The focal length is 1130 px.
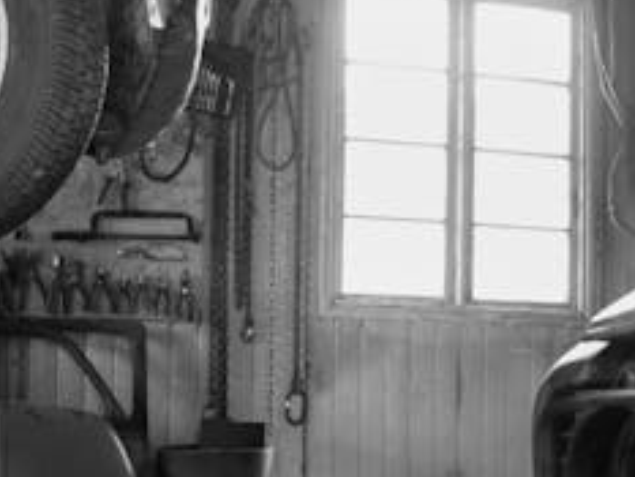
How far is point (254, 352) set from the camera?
17.4 feet

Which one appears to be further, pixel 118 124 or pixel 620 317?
pixel 118 124

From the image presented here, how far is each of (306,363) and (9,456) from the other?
1.60 m

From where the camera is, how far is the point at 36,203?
6.71ft

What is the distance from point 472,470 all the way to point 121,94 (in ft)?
11.6

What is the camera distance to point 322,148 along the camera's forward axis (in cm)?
556

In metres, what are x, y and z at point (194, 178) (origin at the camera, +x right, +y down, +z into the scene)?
(-0.57, -0.27, 5.38)

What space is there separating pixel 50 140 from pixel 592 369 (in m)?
1.23

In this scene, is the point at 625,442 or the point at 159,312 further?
the point at 159,312

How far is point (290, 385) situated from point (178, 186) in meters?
1.06

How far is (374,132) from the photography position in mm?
5677

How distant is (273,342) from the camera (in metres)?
5.33

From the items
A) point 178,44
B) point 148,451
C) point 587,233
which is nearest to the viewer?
point 178,44

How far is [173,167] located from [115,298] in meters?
0.67

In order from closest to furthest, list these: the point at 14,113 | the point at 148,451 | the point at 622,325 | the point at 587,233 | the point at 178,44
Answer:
the point at 622,325
the point at 14,113
the point at 178,44
the point at 148,451
the point at 587,233

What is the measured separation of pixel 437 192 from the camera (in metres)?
5.74

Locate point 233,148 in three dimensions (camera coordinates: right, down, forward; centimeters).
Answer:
(-39, -41, 542)

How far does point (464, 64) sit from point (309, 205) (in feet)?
3.70

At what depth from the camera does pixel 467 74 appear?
5839mm

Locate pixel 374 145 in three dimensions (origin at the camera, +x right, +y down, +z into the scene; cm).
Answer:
(29, -45, 567)

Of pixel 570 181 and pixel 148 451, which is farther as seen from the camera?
pixel 570 181

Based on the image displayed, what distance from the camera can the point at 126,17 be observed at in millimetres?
2386

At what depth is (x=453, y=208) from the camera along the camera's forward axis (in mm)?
5735
